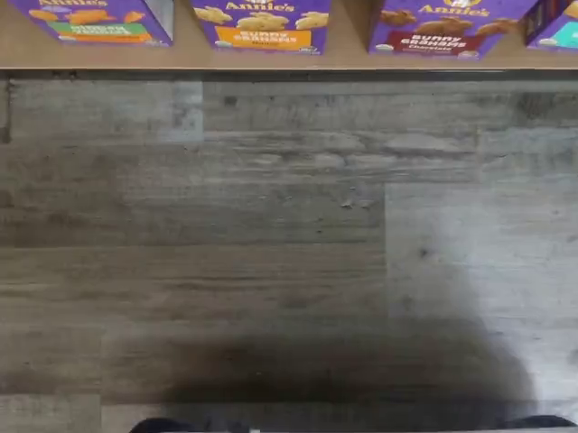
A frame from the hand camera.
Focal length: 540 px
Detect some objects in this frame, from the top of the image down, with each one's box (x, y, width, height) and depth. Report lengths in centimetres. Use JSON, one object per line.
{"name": "purple snack box", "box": [191, 0, 140, 55], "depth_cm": 58.2}
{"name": "purple snack box", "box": [11, 0, 163, 46], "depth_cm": 59.1}
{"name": "purple snack box", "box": [368, 0, 168, 60], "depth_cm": 57.7}

